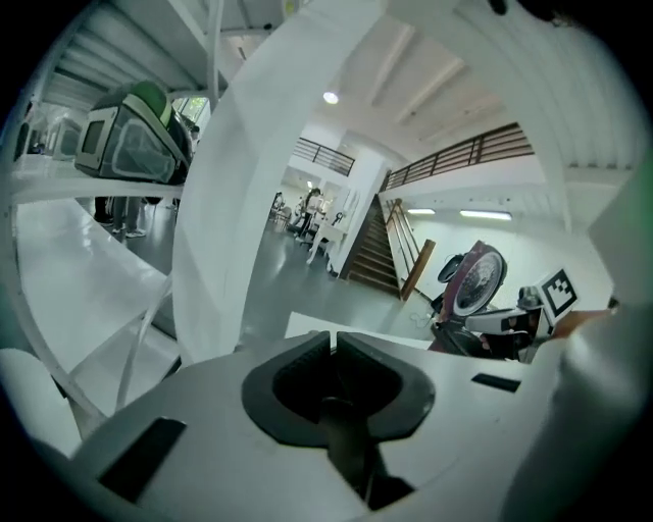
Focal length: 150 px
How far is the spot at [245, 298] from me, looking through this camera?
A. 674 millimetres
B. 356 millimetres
A
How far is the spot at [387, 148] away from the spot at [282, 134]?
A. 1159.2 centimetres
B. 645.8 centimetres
B
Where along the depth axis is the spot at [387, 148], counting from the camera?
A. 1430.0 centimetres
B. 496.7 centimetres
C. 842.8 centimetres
B
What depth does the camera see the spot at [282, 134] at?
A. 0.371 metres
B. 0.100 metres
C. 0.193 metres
A
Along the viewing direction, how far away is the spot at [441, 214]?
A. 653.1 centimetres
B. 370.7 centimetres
B
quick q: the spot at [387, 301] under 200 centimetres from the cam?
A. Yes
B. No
B
